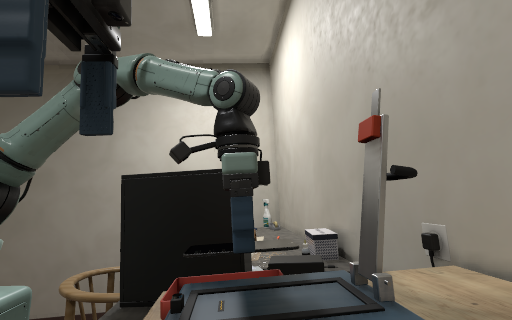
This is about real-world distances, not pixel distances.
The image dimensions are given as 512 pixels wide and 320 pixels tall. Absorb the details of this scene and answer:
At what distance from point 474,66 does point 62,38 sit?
2.244ft

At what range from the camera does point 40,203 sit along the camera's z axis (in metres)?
2.570

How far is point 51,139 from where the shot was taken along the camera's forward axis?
514 mm

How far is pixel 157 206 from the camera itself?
78.4 centimetres

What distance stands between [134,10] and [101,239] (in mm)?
2033

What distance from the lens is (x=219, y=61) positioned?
2.903 metres

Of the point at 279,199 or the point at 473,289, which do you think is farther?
the point at 279,199

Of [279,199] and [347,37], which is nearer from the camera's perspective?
[347,37]

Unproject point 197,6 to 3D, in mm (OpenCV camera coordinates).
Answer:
(-426, -1118, 1976)

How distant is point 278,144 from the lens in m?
2.667

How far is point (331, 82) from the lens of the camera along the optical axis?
127.3 cm

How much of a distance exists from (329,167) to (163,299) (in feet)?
3.534

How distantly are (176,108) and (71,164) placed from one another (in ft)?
3.759

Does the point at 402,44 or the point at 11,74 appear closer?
the point at 11,74

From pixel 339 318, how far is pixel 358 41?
1004mm

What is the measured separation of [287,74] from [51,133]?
187.5cm

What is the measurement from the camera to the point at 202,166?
276.4 centimetres

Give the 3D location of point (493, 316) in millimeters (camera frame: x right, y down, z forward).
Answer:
(307, 202, 351)

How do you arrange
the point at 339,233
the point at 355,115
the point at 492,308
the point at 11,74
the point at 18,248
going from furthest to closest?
the point at 18,248 > the point at 339,233 > the point at 355,115 > the point at 492,308 > the point at 11,74

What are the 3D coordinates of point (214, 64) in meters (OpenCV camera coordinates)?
(-0.449, -1.033, 2.936)

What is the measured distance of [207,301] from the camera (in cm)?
29.7

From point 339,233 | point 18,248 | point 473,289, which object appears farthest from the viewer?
point 18,248

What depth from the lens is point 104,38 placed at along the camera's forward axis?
9.97 inches
